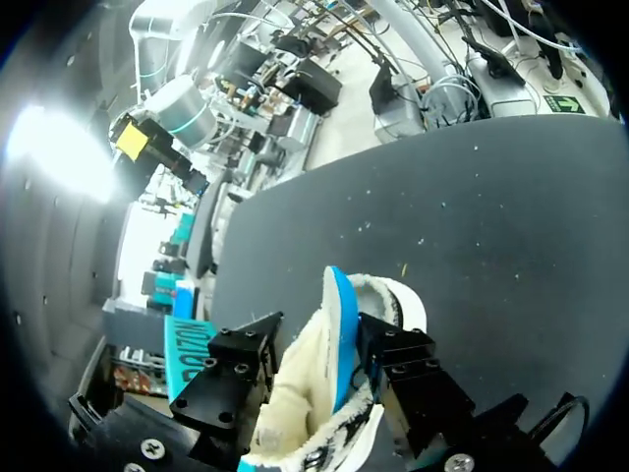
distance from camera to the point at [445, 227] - 5.8 inches
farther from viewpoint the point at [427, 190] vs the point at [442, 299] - The point at [427, 190]
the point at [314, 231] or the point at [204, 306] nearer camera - The point at [314, 231]
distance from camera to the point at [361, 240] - 8.4 inches
